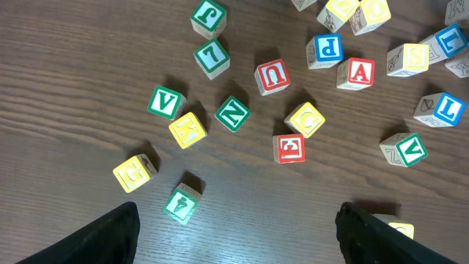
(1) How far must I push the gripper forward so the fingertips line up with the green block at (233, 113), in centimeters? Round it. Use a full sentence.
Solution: Along where the gripper points, the separation between its tips and the green block at (233, 113) is 17 cm.
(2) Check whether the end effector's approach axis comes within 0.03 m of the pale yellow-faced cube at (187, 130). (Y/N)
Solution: N
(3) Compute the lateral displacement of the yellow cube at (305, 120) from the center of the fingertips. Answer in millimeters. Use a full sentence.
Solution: The lateral move that lines the hand up with the yellow cube at (305, 120) is 77 mm to the right.
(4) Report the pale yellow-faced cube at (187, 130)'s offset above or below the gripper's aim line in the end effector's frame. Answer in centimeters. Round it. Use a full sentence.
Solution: For the arm to point straight at the pale yellow-faced cube at (187, 130), its up/down shift in the end effector's frame is 4 cm down.
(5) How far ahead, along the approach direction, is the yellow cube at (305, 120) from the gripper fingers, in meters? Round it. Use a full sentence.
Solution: For the fingertips to be even with the yellow cube at (305, 120), the arm must advance 0.17 m.
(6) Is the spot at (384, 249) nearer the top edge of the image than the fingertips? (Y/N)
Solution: N.
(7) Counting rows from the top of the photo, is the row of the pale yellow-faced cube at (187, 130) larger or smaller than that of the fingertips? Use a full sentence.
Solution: The row number is smaller for the pale yellow-faced cube at (187, 130).
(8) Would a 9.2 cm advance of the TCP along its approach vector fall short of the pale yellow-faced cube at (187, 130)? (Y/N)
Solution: Y
